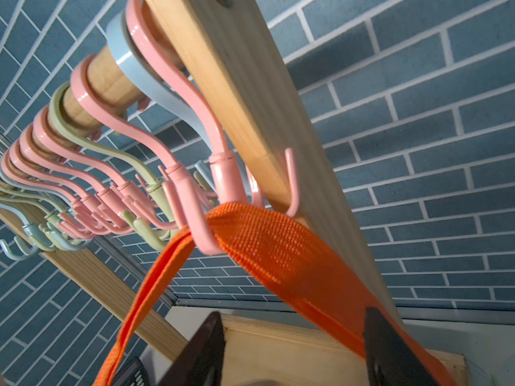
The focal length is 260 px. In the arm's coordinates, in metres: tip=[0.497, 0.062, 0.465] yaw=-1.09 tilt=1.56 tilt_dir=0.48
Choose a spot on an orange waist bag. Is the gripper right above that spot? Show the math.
Orange waist bag: at (266, 242)
Where the gripper would land: (288, 319)
Error right in the picture ≈ 0.003 m
Error up in the picture ≈ 0.013 m
Picture right, in the arm's axes = (cos(yaw), sin(yaw)) = (cos(-1.09), sin(-1.09)) = (0.462, -0.887)
Picture up, in the arm's axes = (-sin(yaw), cos(yaw)) = (0.887, 0.462)
Move = error right · picture right + error up · picture up = 0.003 · (0.462, -0.887) + 0.013 · (0.887, 0.462) = (0.013, 0.003) m
New position = tip + move = (0.497, 0.062) + (0.013, 0.003) = (0.510, 0.065) m
Length of the move = √(0.013² + 0.003²) = 0.013 m
Lined up (within 0.02 m)? 0.013 < 0.02, so yes
